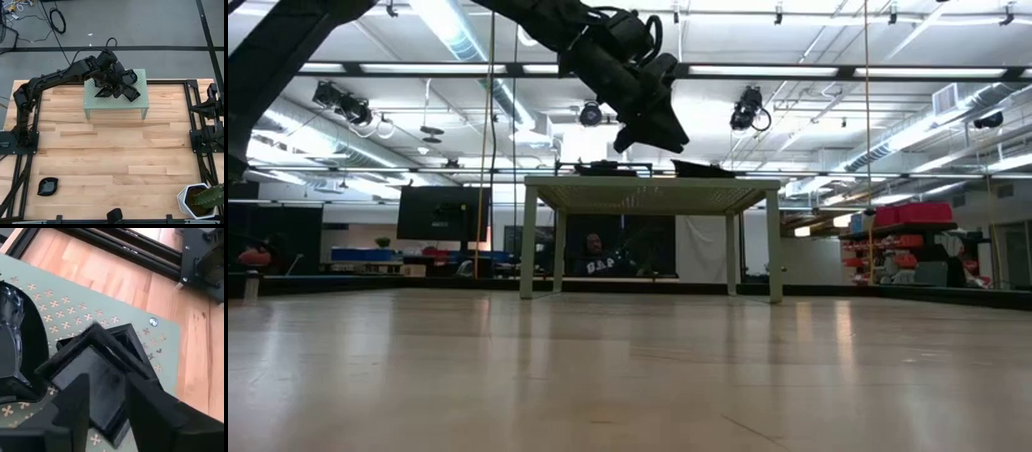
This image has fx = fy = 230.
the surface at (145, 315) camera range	8.9 inches
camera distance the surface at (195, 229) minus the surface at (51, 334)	15.9 inches
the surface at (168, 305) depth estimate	18.5 inches
